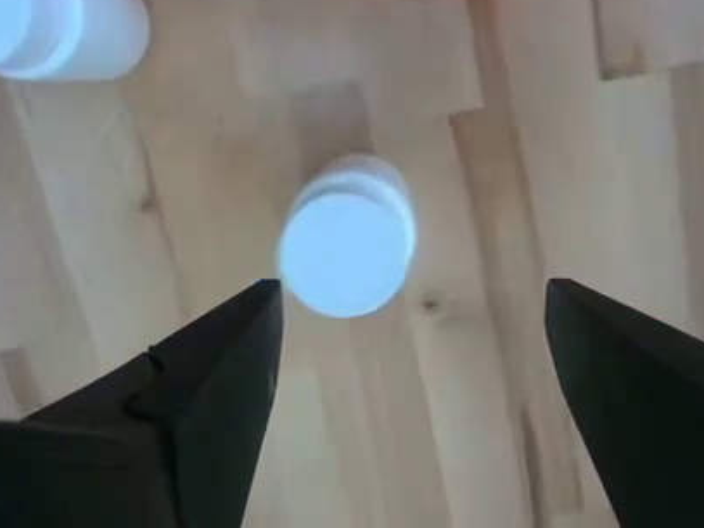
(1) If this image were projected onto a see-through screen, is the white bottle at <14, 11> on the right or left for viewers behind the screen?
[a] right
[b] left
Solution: a
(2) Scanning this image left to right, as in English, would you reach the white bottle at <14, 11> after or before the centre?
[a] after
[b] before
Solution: b
